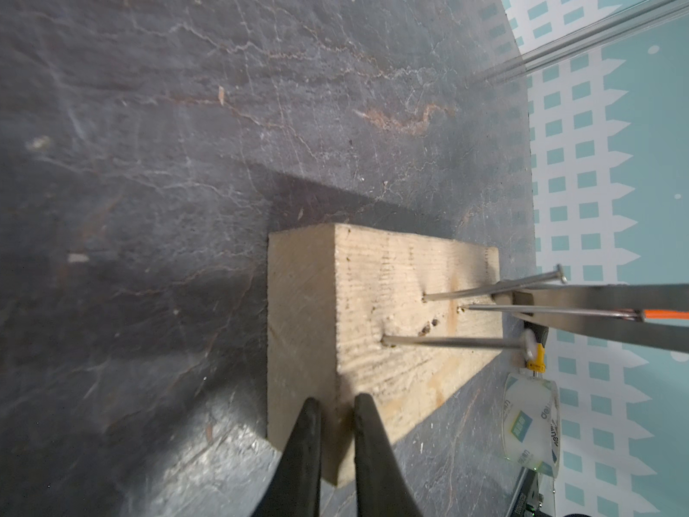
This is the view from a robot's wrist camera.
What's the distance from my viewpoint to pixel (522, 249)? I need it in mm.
That's 520mm.
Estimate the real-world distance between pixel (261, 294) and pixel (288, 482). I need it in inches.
About 2.6in.
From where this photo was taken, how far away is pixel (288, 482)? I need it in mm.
About 63mm.
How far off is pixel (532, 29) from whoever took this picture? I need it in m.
About 0.595m from the camera.
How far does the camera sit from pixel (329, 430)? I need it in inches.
Maybe 3.7in.
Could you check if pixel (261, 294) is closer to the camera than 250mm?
yes
